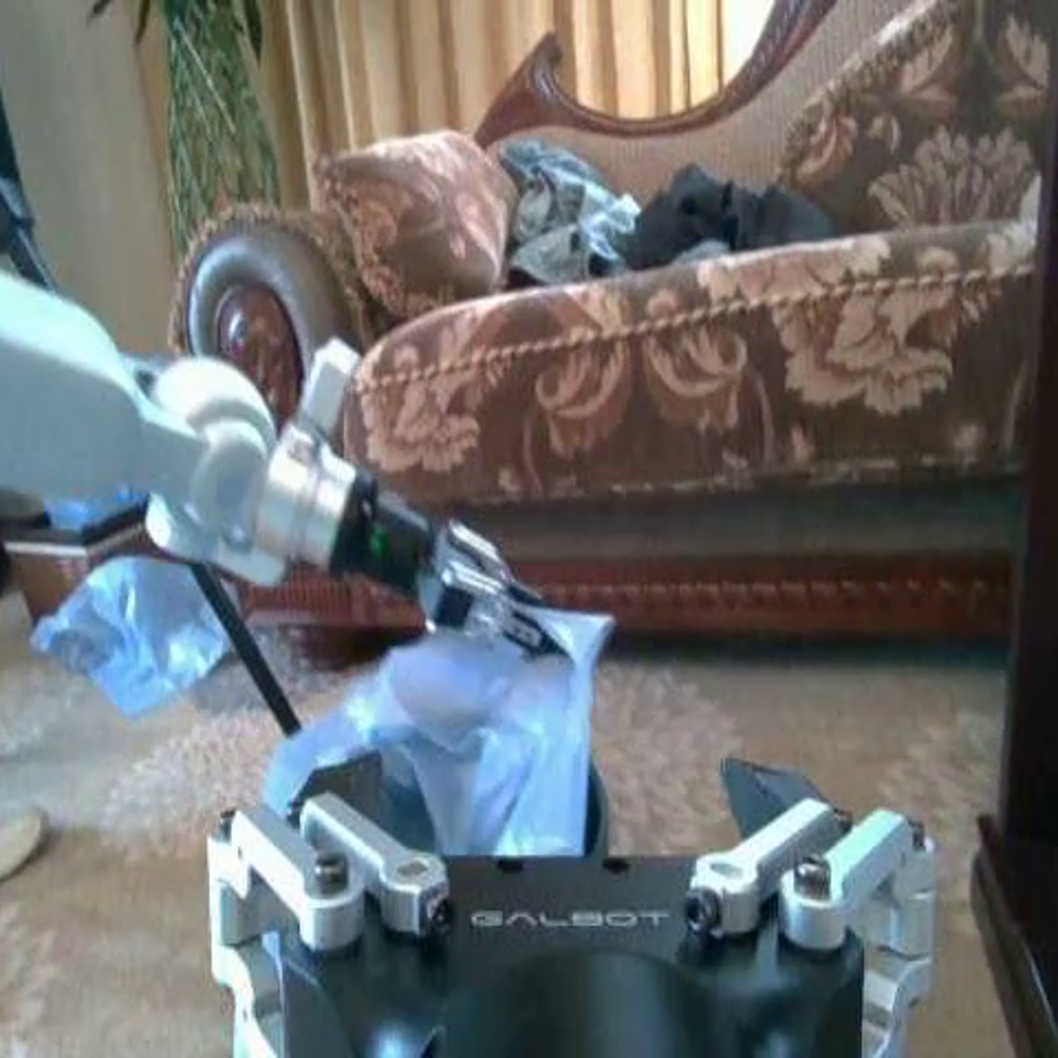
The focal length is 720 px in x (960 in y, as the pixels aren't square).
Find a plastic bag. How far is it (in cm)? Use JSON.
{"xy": [137, 629], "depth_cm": 146.4}
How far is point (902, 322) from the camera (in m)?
0.85
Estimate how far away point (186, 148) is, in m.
2.13
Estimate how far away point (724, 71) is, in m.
2.19
